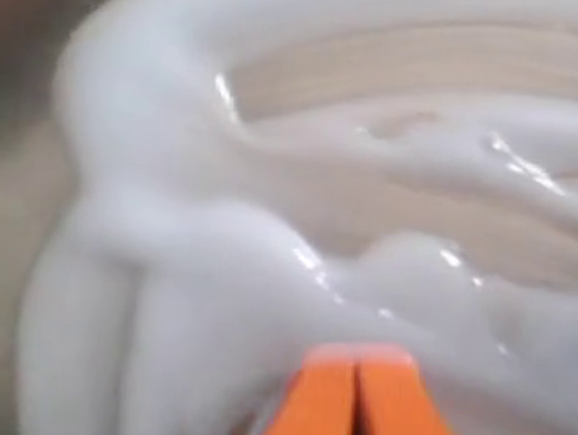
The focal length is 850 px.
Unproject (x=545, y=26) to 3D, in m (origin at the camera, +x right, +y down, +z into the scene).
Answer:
(0.041, -0.030, 0.131)

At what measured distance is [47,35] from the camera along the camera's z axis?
12.5 cm

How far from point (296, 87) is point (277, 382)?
4.4 centimetres

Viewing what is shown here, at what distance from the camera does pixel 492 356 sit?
129 mm

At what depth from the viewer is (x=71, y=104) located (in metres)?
0.127

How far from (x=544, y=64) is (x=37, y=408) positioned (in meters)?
0.091

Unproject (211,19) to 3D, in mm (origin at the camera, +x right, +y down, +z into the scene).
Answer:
(-12, -30, 129)

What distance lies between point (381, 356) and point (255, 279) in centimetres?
2.2

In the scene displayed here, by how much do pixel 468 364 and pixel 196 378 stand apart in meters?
0.041

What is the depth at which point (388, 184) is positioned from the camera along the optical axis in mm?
131

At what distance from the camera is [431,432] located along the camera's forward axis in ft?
0.312

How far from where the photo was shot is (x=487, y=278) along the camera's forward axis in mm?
130

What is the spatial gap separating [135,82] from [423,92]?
0.044m

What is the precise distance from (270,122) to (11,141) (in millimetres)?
37

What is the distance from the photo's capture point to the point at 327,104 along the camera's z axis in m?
0.130

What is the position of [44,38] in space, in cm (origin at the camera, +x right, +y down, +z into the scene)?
(-3.5, -2.6, 12.5)

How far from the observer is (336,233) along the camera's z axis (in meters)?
0.130

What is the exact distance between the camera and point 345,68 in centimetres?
13.1
